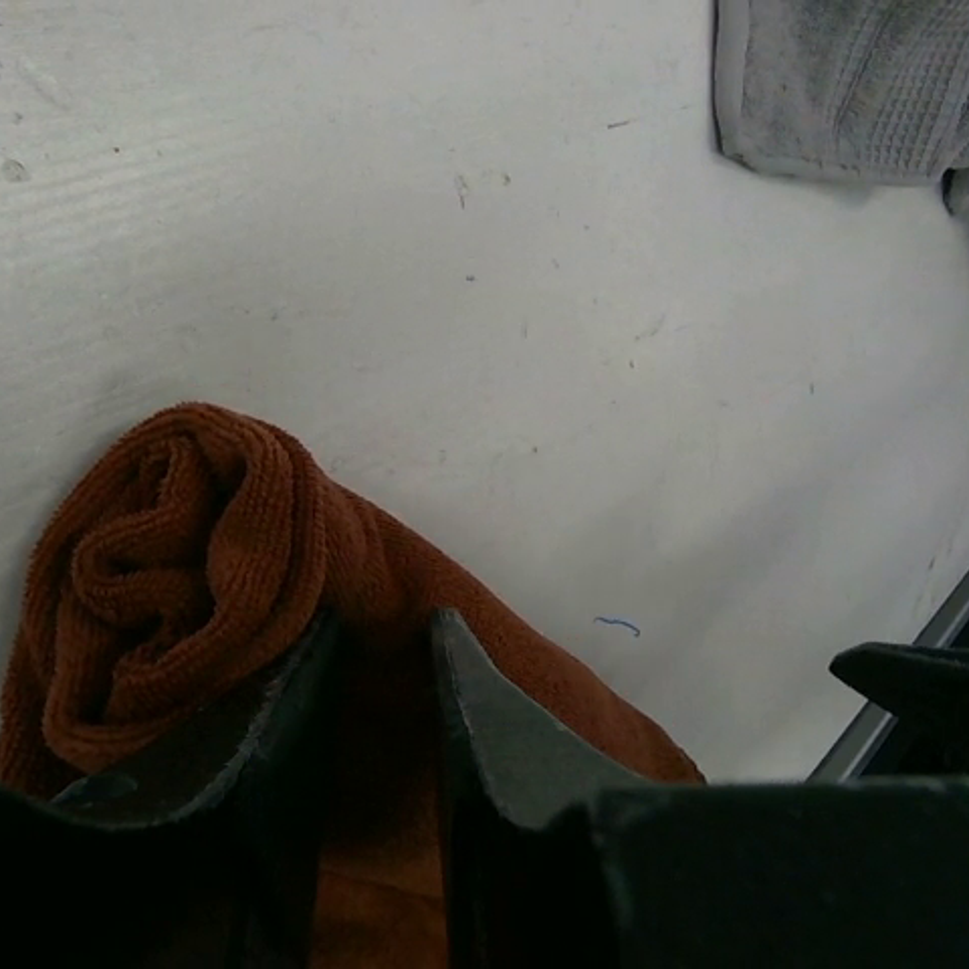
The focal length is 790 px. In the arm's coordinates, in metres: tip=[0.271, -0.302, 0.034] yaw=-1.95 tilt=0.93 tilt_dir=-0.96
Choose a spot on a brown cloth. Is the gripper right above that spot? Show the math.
Brown cloth: pixel (192, 556)
Going straight down, the gripper lands at: (383, 620)
Error right in the picture ≈ -0.038 m
Error up in the picture ≈ 0.016 m
Picture right, in the arm's axes = (cos(yaw), sin(yaw)) = (cos(-1.95), sin(-1.95)) = (-0.370, -0.929)
Picture up, in the arm's axes = (-sin(yaw), cos(yaw)) = (0.929, -0.370)
Move = error right × picture right + error up × picture up = -0.038 × (-0.370, -0.929) + 0.016 × (0.929, -0.370) = (0.029, 0.029) m
Goal = tip + move = (0.271, -0.302) + (0.029, 0.029) = (0.300, -0.273) m
Length of the move = √(0.029² + 0.029²) = 0.041 m
Lined up (within 0.02 m)? 0.041 ≥ 0.02, so no
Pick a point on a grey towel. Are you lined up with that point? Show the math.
Grey towel: pixel (883, 91)
Going straight down, the gripper lands at: (383, 620)
Error right in the picture ≈ 0.217 m
Error up in the picture ≈ 0.151 m
Picture right, in the arm's axes = (cos(yaw), sin(yaw)) = (cos(-1.95), sin(-1.95)) = (-0.370, -0.929)
Picture up, in the arm's axes = (-sin(yaw), cos(yaw)) = (0.929, -0.370)
Move = error right × picture right + error up × picture up = 0.217 × (-0.370, -0.929) + 0.151 × (0.929, -0.370) = (0.060, -0.257) m
Goal = tip + move = (0.271, -0.302) + (0.060, -0.257) = (0.331, -0.559) m
Length of the move = √(0.060² + (-0.257)²) = 0.264 m
Lined up (within 0.02 m)? 0.264 ≥ 0.02, so no
